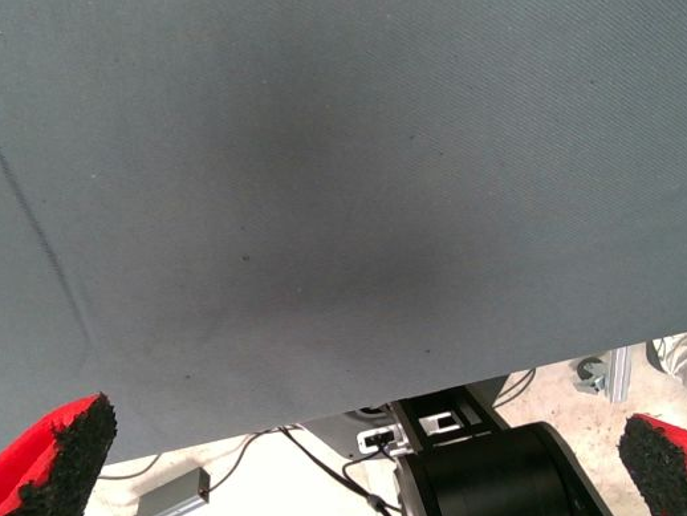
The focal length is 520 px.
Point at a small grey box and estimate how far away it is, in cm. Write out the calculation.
Position in the image: (185, 494)
Opposite edges: (165, 484), (180, 515)
Size in the image = sqrt((180 - 165)**2 + (515 - 484)**2) = 34 px
True size ~ 9.6 cm
Depth = focal length * true size / size in the image = 520 * 9.6 / 34 = 146.8 cm
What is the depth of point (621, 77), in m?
0.188
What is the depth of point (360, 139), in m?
0.186
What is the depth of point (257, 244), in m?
0.199
